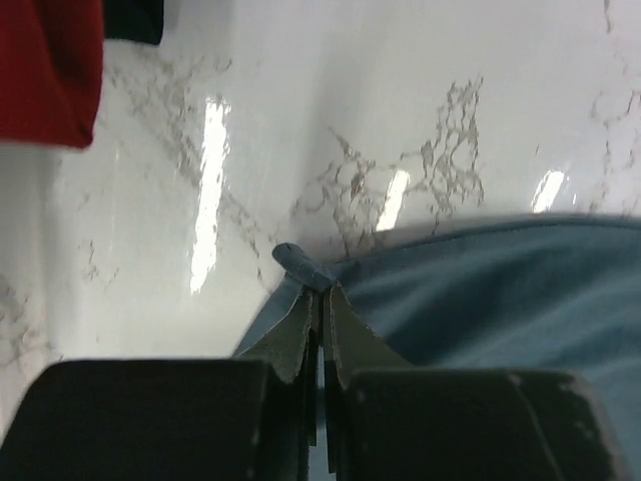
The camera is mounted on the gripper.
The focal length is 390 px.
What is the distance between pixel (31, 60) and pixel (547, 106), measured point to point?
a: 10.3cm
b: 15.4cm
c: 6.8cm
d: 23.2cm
b
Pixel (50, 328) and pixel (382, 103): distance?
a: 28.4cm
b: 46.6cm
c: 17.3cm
c
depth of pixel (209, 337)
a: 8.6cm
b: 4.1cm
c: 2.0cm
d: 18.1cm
d
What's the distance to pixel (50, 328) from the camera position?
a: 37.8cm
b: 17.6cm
b
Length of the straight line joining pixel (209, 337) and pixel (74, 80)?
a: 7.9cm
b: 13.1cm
b
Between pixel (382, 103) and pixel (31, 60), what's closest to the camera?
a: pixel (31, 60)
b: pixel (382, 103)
a
